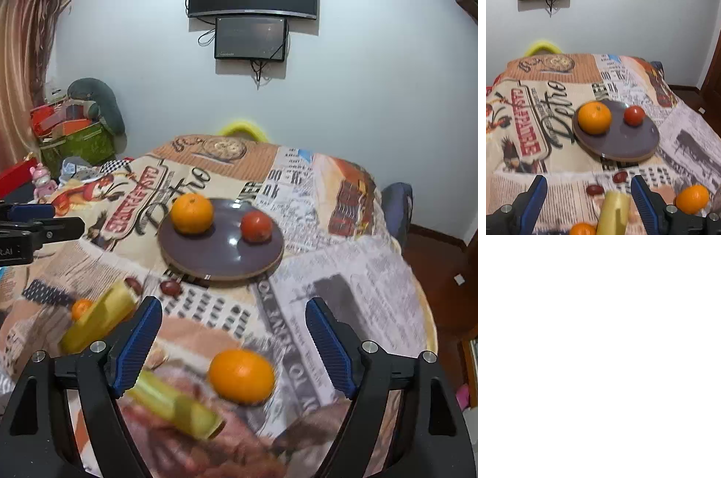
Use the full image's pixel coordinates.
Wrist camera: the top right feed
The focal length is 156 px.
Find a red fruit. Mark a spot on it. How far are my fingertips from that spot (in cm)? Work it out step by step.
Where the fingertips would meet: at (589, 178), depth: about 13.1 cm
Red fruit: at (634, 115), depth: about 33.3 cm
Ahead = object depth - fingertip depth = 33.3 - 13.1 = 20.2 cm
Right of the fingertips: about 9.9 cm
Down from the fingertips: about -8.3 cm
Total distance = sqrt(ahead^2 + right^2 + down^2) = sqrt(20.2^2 + 9.9^2 + (-8.3)^2) = 24.0 cm
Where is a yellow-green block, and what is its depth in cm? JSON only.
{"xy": [609, 230], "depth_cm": 16.0}
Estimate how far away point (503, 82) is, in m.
0.40
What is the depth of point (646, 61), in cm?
64.5
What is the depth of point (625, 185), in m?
0.25
